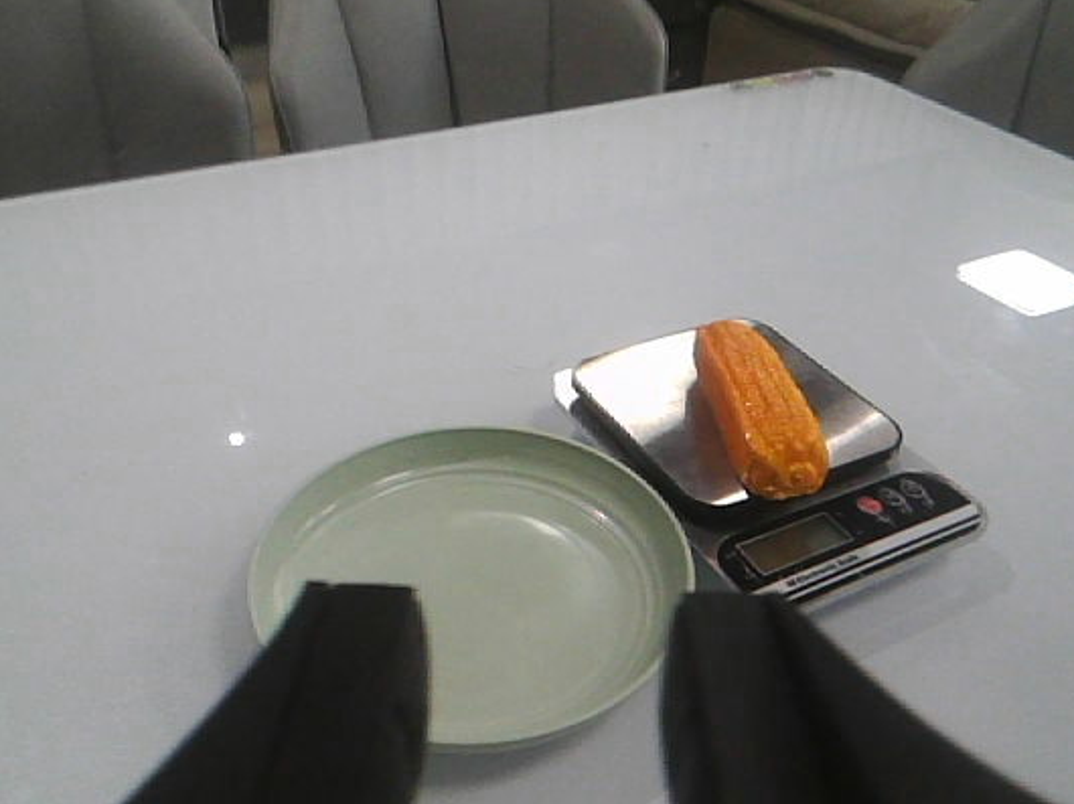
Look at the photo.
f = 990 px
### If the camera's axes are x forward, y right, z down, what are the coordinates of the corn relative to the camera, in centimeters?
(45.8, 10.2, 0.6)

